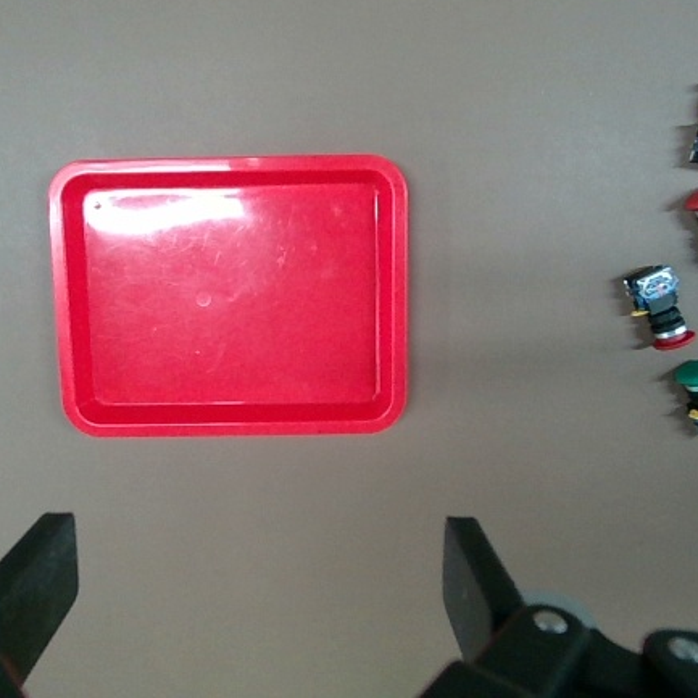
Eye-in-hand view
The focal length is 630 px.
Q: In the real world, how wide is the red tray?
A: 33.6 centimetres
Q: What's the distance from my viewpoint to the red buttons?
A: 59.6 centimetres
